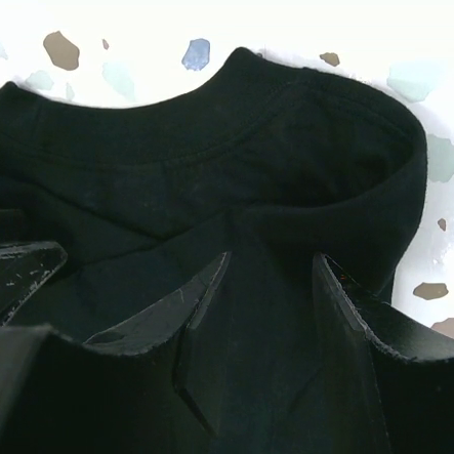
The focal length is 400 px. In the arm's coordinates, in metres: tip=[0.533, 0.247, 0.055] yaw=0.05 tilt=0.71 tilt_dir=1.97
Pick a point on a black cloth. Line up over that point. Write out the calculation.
Black cloth: pixel (278, 164)
Where the gripper would land: (286, 246)
Error right in the picture: about -0.006 m
Error up in the picture: about 0.033 m
Picture right, in the arm's axes = (cos(yaw), sin(yaw)) = (cos(0.05), sin(0.05)) = (0.999, 0.050)
Picture up, in the arm's axes = (-sin(yaw), cos(yaw)) = (-0.050, 0.999)
Move = error right * picture right + error up * picture up = -0.006 * (0.999, 0.050) + 0.033 * (-0.050, 0.999) = (-0.008, 0.033) m
New position = tip + move = (0.533, 0.247) + (-0.008, 0.033) = (0.525, 0.280) m
Length of the move = sqrt((-0.008)^2 + 0.033^2) = 0.034 m
Lined up to begin with (within 0.02 m)? 0.034 >= 0.02, so no
